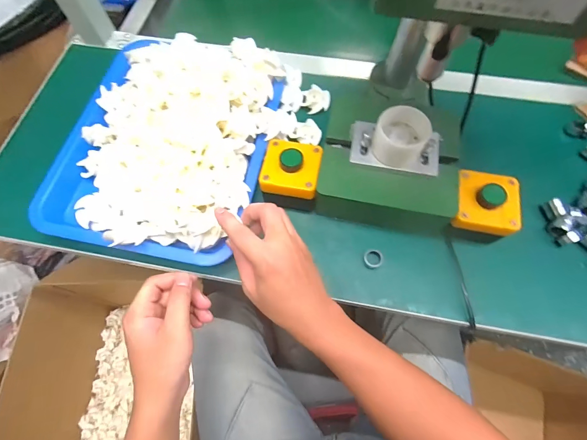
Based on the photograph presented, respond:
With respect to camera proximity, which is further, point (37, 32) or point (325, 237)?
point (37, 32)

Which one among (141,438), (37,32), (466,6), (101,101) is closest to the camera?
(466,6)

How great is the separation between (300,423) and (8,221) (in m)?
0.524

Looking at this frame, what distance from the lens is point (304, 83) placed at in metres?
0.497

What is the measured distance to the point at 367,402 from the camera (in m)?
0.300

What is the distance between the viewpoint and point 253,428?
0.470m

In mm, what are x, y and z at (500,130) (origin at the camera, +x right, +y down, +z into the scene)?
(321, -140, 493)

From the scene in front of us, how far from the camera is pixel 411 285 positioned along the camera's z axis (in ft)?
1.229

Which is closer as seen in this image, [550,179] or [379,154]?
[379,154]

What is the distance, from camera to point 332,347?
1.007 ft

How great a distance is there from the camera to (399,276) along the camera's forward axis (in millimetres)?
379

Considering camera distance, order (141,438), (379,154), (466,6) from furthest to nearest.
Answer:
(379,154) > (141,438) > (466,6)

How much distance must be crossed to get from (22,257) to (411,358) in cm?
90.6

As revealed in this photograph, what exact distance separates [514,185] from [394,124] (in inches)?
6.06

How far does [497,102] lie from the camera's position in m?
0.486

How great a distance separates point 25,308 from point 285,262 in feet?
2.500

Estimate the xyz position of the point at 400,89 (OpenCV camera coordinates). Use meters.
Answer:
(0.143, -0.175, 0.425)

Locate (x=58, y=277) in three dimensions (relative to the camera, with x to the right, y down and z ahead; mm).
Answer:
(-585, 144, 788)

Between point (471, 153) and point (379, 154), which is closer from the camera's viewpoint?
point (379, 154)

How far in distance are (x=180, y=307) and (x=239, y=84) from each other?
293mm

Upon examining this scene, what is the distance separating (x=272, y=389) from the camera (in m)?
0.512

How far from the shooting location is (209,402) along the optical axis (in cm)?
50.6

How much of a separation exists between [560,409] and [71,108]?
125.1cm
